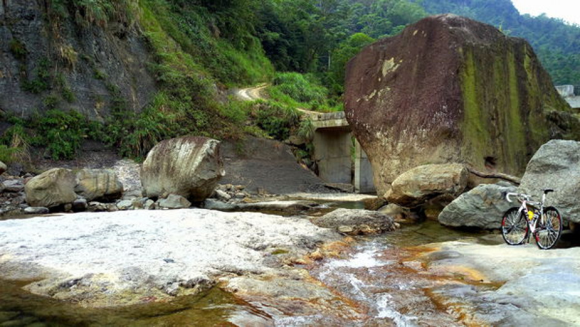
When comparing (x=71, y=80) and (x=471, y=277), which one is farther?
(x=71, y=80)

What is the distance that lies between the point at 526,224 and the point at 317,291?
383cm

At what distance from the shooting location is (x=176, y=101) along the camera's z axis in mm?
20422

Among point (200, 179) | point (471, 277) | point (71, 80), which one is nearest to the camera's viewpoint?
point (471, 277)

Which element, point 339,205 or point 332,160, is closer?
point 339,205

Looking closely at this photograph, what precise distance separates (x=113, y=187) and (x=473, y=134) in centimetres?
990

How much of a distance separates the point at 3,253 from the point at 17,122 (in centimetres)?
1228

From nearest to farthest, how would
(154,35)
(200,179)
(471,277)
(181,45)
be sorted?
(471,277)
(200,179)
(154,35)
(181,45)

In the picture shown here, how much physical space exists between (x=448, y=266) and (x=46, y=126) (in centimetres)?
1522

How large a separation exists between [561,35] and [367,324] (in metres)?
82.8

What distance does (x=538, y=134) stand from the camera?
40.3 feet

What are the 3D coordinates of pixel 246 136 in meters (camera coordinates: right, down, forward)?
(-2.18, -1.34, 21.19)

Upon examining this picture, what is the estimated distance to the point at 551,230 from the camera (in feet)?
19.0

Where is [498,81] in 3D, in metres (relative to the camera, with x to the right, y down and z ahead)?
(5.87, -2.31, 11.91)

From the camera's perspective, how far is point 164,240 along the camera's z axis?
5.88 m

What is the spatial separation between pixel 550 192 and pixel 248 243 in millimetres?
4688

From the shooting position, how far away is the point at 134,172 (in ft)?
51.2

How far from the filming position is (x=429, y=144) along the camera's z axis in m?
11.2

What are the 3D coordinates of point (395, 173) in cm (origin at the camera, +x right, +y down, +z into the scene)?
(297, 27, 1191)

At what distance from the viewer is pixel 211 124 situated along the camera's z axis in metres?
20.8

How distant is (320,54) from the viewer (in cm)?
5025

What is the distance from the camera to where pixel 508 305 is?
3.69m

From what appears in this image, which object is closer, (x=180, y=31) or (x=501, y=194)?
(x=501, y=194)
